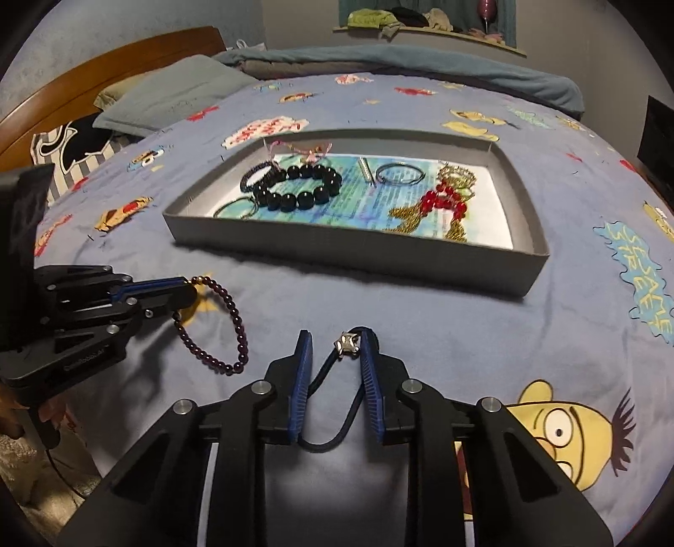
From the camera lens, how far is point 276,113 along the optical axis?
493 millimetres

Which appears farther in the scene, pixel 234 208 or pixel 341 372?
pixel 234 208

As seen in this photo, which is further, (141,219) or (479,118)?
(479,118)

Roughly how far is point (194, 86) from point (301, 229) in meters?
1.071

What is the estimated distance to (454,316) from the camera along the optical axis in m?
0.128

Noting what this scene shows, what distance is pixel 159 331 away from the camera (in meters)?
0.158

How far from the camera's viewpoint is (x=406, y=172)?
24.4cm

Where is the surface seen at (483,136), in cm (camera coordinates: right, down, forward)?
(23.4, -21.8, 31.3)

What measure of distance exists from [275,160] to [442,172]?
208mm

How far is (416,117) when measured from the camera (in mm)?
389

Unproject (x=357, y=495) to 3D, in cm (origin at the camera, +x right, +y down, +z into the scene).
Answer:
(1.1, 10.3, 8.9)

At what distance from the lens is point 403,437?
0.209ft

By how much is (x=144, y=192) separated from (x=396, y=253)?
0.408 meters

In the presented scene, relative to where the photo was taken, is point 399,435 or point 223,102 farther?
point 223,102

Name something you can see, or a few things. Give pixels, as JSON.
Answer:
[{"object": "black cord bracelet", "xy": [333, 429]}]

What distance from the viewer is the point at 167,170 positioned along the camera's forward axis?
1.191 feet

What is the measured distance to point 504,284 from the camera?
0.125 m

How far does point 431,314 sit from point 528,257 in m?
0.063
